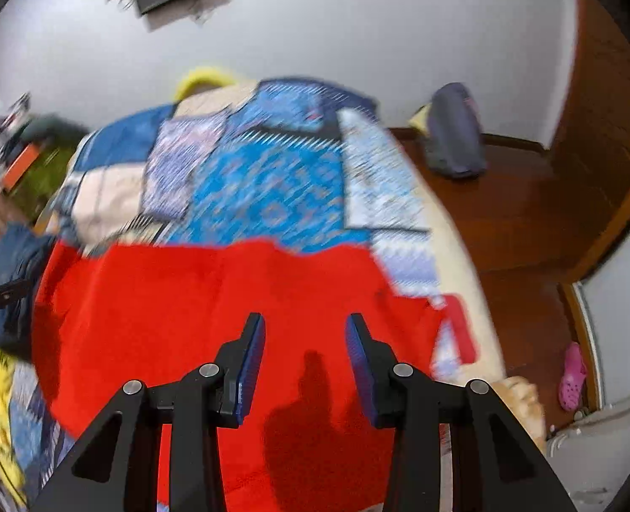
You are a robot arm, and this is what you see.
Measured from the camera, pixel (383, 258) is 0.316 m away.
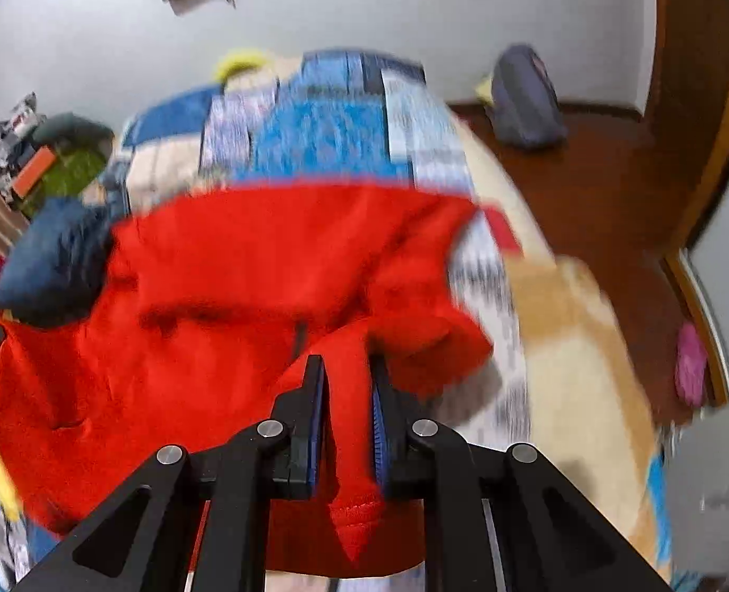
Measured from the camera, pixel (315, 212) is 0.304 m away.
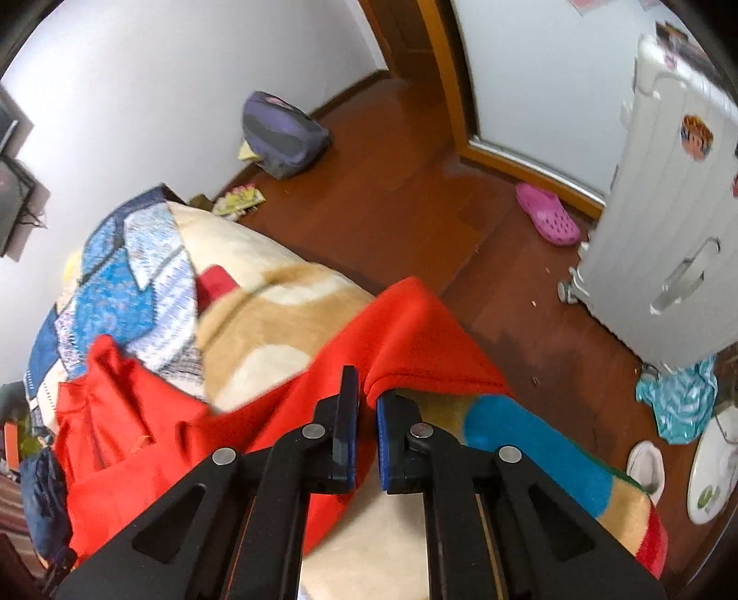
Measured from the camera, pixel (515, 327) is 0.620 m away.
